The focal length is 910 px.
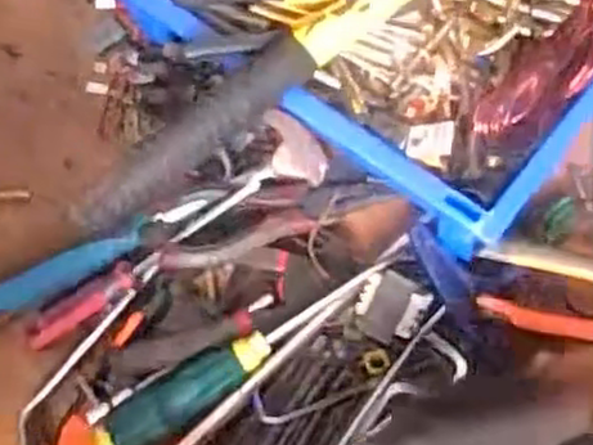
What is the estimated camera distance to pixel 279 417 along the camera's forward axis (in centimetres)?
56.4

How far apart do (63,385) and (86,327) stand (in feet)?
0.13

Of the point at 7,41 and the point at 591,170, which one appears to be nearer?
the point at 591,170

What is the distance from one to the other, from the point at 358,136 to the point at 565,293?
0.569 ft

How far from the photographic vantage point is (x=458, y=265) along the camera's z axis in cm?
56.2

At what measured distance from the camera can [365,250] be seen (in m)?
0.60

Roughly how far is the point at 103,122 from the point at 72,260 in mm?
110

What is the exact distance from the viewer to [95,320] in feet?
1.96

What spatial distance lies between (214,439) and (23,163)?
24.3cm

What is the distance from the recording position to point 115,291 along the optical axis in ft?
1.95

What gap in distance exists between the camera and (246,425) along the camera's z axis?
1.864 feet

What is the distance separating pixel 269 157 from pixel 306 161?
2.5cm

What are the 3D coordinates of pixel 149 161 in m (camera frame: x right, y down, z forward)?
(-0.082, -0.035, 0.533)

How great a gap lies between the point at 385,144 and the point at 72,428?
0.840 feet

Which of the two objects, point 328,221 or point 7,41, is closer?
point 328,221

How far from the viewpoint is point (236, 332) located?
568mm

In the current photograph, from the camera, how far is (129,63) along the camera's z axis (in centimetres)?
65.8

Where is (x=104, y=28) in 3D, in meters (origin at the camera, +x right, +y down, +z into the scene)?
(-0.139, -0.144, 0.691)

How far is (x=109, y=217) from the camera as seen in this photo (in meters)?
0.62

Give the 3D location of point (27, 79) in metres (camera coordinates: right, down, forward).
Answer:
(-0.195, -0.106, 0.695)
